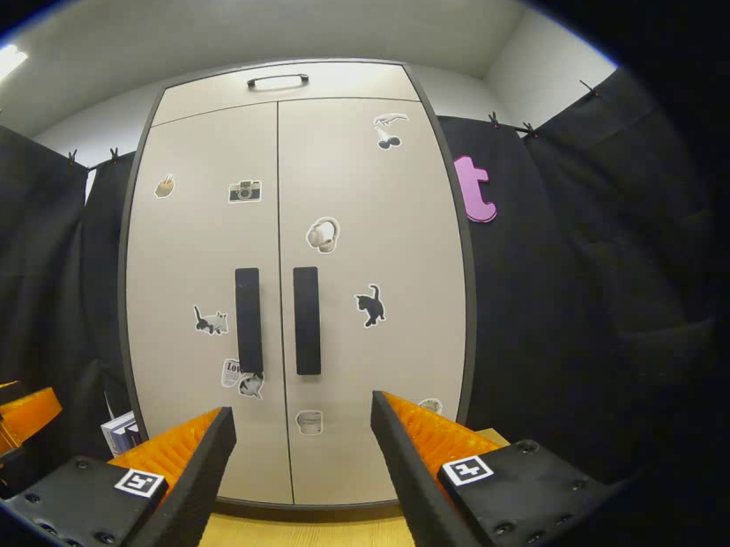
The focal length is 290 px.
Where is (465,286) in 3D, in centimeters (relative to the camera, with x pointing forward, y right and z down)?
(39.3, 14.7, 2.0)

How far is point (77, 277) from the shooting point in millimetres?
692

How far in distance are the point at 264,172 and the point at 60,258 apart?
41.63 inches

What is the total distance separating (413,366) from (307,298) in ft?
0.61

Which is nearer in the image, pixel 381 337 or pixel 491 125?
pixel 381 337

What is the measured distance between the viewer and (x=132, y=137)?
1.02m

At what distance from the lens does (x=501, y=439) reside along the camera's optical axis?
0.73 metres

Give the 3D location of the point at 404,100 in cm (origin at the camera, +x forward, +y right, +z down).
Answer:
(42.9, 9.6, -35.8)

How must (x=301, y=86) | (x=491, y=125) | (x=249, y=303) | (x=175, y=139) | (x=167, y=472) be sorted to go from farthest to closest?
(x=491, y=125) > (x=301, y=86) > (x=175, y=139) > (x=249, y=303) > (x=167, y=472)

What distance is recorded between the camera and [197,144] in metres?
0.37

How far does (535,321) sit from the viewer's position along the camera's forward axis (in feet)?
2.97

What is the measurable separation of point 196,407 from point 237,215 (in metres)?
0.34

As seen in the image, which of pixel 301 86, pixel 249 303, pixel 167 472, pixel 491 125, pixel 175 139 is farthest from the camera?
pixel 491 125

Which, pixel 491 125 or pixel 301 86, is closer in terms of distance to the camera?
pixel 301 86

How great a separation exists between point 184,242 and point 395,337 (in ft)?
1.12

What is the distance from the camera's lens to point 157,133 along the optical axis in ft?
1.17

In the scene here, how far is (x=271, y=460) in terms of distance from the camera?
1.104 feet

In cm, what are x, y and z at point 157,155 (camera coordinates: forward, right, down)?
(35.3, -34.4, -24.9)

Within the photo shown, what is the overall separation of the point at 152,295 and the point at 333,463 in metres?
0.42

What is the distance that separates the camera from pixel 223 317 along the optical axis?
347 millimetres

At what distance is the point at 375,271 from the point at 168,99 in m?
0.57

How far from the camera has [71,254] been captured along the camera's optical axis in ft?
2.22

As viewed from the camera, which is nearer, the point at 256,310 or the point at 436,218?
the point at 256,310
